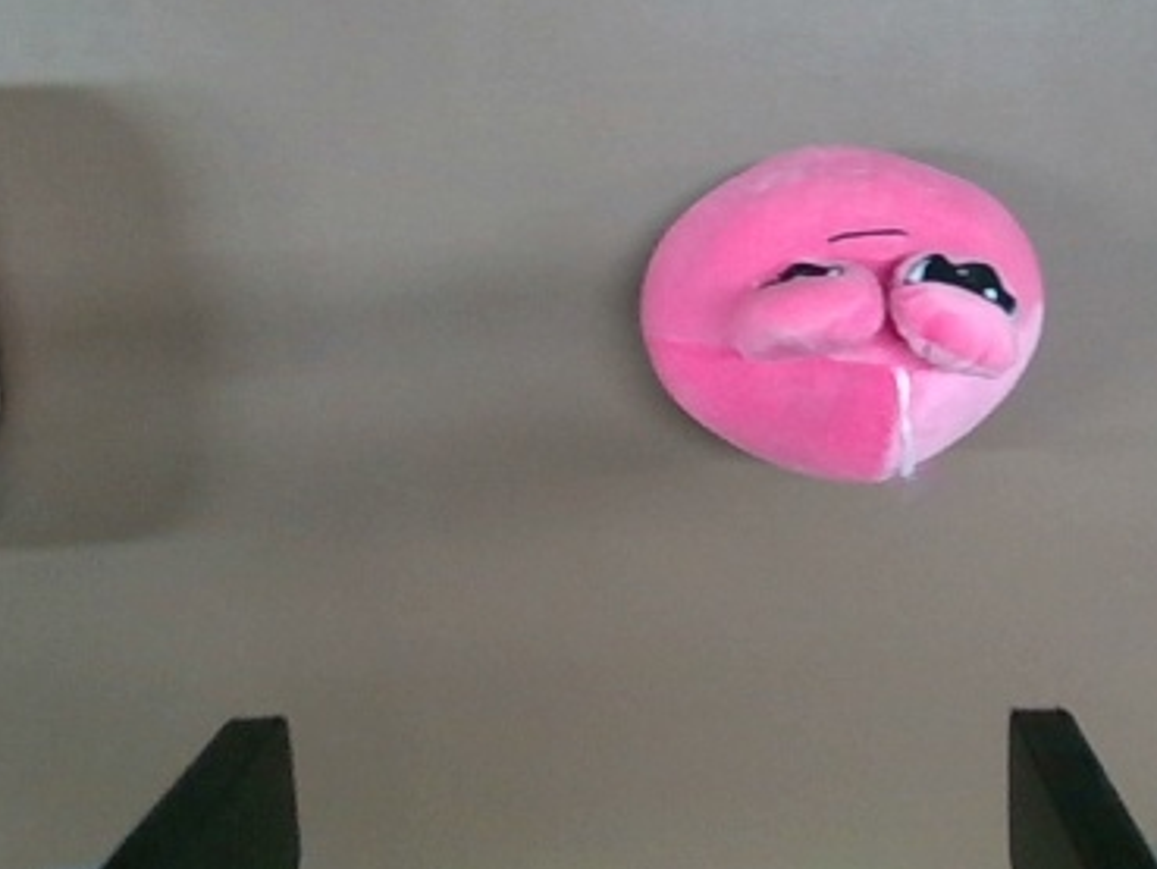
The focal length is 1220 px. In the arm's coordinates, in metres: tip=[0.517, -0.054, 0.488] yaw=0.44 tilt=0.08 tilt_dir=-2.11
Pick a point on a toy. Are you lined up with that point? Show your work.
Toy: at (841, 305)
Going straight down, the gripper lands at: (752, 317)
Error right in the image: about 0.035 m
Error up in the image: about 0.008 m
Image right, in the arm's axes = (cos(yaw), sin(yaw)) = (cos(0.44), sin(0.44)) = (0.905, 0.426)
Image up, in the arm's axes = (-sin(yaw), cos(yaw)) = (-0.426, 0.905)
Move = error right * image right + error up * image up = 0.035 * (0.905, 0.426) + 0.008 * (-0.426, 0.905) = (0.028, 0.022) m
Goal = tip + move = (0.517, -0.054) + (0.028, 0.022) = (0.545, -0.032) m
Distance to move = sqrt(0.028^2 + 0.022^2) = 0.036 m
Lined up (within 0.02 m)? 0.036 >= 0.02, so no
